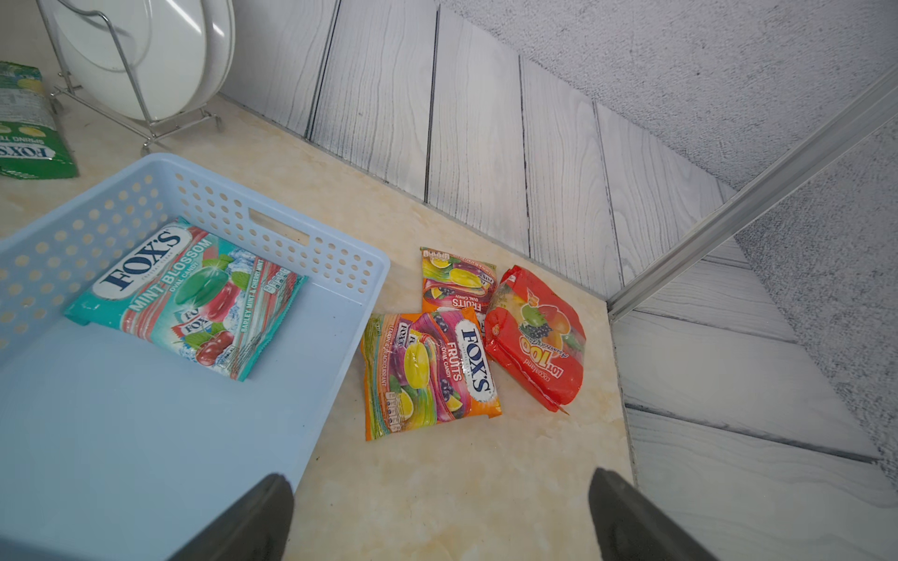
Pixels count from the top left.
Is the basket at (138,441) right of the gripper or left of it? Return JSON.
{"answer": "left"}
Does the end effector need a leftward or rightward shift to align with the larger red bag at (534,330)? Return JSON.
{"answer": "right"}
